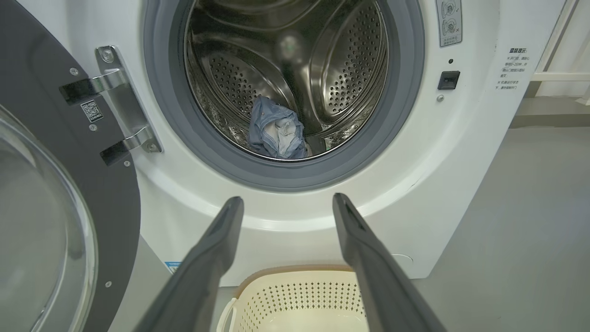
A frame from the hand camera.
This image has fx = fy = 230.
[request] Roughly how far is the point at (x=112, y=73) from the washing machine door located at (x=55, y=184) in the actual scene? Report lengths in centimeters. A rough figure will do.
[reply] Roughly 13 centimetres.
[request] Work out whether the washing machine door located at (x=55, y=184) or the point at (x=103, y=183) is the more distant one.
[reply] The point at (x=103, y=183) is deeper.
[request] From the camera's point of view, is the point at (x=333, y=241) or the point at (x=112, y=73) farther away?
[reply] Farther: the point at (x=333, y=241)
[request] Which object, the point at (x=251, y=94) or the point at (x=410, y=163), has more distance to the camera?
[reply] The point at (x=251, y=94), it's more distant.
[request] What depth does the camera see the point at (x=403, y=232) at? Report lengths in centimeters. A rough figure will do.
[reply] I'd say 39 centimetres.
[request] Find the distance between the point at (x=251, y=94) and the point at (x=333, y=241). Report lengths in centimeters. A rough figure will do.
[reply] Around 43 centimetres.
[request] What depth does the camera see the point at (x=468, y=296) at? Report lengths in centimeters. A rough figure will do.
[reply] The depth is 46 centimetres.
